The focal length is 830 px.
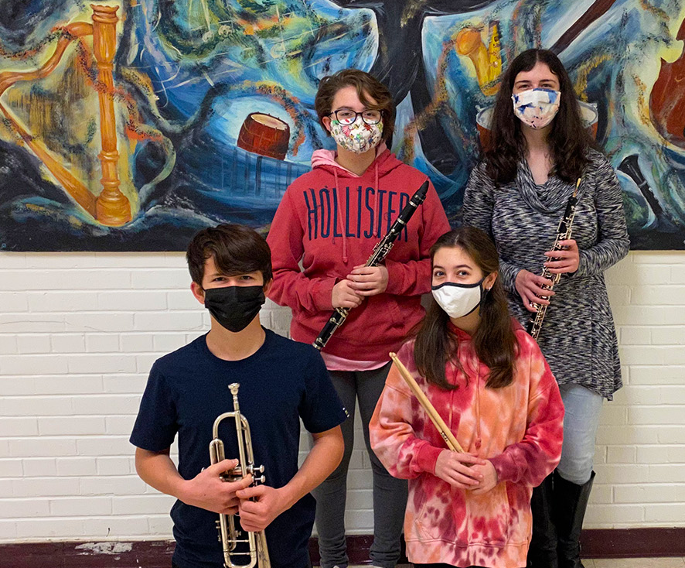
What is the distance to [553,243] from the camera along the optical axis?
2.30 m

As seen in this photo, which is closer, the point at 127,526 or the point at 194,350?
the point at 194,350

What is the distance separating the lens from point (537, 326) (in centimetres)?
233

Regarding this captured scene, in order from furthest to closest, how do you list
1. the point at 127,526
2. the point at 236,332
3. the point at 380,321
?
the point at 127,526, the point at 380,321, the point at 236,332

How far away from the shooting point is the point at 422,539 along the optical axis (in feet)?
7.21

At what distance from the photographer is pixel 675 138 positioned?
257 cm

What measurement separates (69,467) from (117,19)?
56.5 inches

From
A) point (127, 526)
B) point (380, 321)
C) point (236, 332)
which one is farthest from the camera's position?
point (127, 526)

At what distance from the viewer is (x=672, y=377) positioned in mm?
2715

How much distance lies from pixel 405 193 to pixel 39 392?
1364 mm

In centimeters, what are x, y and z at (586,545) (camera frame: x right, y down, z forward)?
(82, 88, 278)

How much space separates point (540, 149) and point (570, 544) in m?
1.20

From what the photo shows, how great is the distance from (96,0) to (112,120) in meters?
0.36

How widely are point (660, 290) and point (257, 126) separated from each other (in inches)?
55.2

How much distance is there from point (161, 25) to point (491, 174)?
1093mm

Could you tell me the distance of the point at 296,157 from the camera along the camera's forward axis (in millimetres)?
2606

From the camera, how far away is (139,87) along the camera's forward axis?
2.57 meters

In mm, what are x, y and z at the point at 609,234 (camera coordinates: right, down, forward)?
(785, -144, 2397)

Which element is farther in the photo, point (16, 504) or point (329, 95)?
point (16, 504)

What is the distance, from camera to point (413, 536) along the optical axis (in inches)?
86.9

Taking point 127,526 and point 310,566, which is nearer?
point 310,566

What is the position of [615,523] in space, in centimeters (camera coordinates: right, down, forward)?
(93, 81, 279)

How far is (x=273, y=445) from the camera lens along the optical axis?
6.67ft
